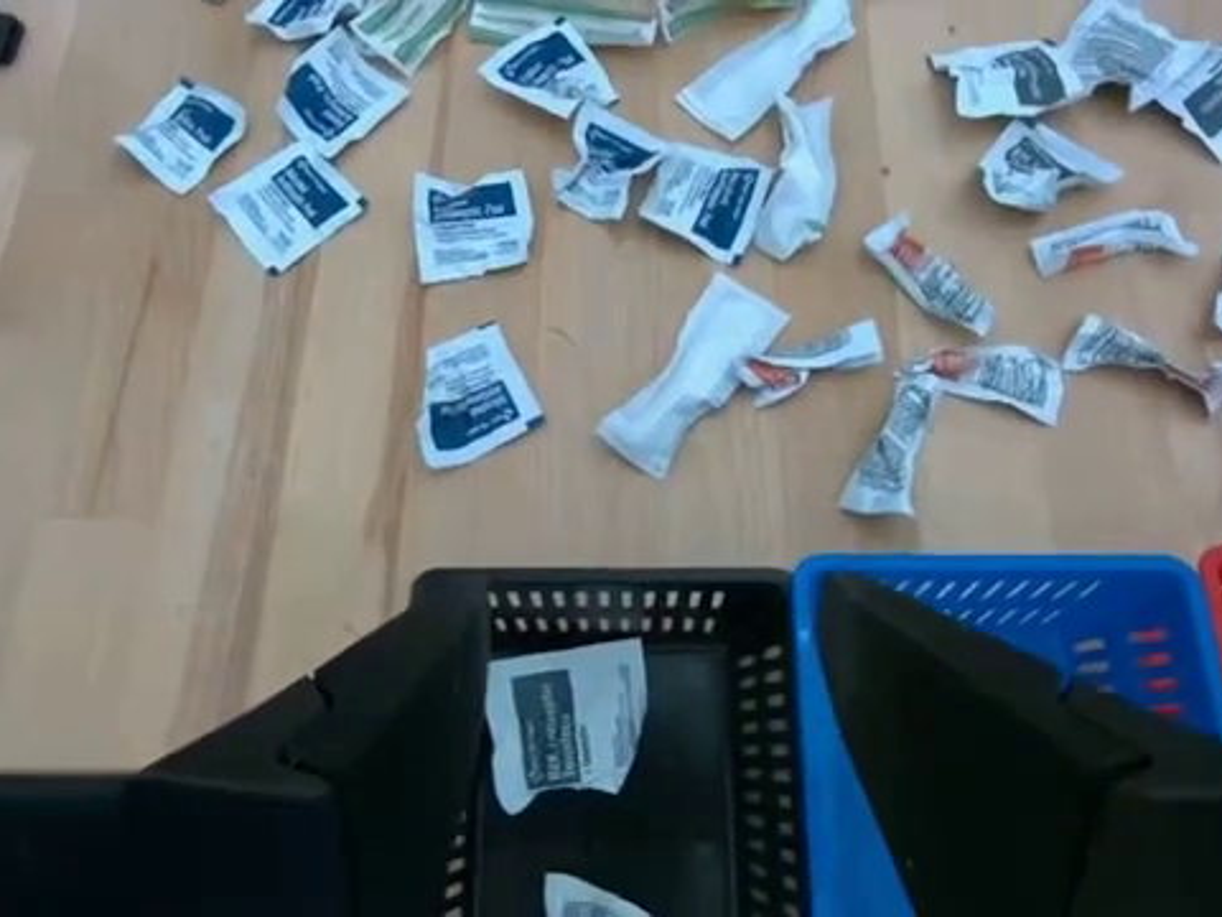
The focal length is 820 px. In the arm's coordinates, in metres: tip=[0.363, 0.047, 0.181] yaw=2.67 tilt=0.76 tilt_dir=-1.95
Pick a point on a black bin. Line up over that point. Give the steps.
Black bin: at (642, 668)
Going straight down, the gripper lands at: (645, 724)
Offset right in the image: about 0.000 m
Offset up in the image: about 0.018 m
Image right, in the arm's axes = (cos(yaw), sin(yaw)) = (cos(2.67), sin(2.67)) = (-0.891, 0.454)
Image up, in the arm's axes = (-sin(yaw), cos(yaw)) = (-0.454, -0.891)
Move = offset right * image right + offset up * image up = 0.000 * (-0.891, 0.454) + 0.018 * (-0.454, -0.891) = (-0.008, -0.016) m
Goal = tip + move = (0.363, 0.047) + (-0.008, -0.016) = (0.355, 0.031) m
Length of the move = sqrt((-0.008)^2 + (-0.016)^2) = 0.018 m
Lined up to begin with (within 0.02 m)? 0.018 < 0.02, so yes
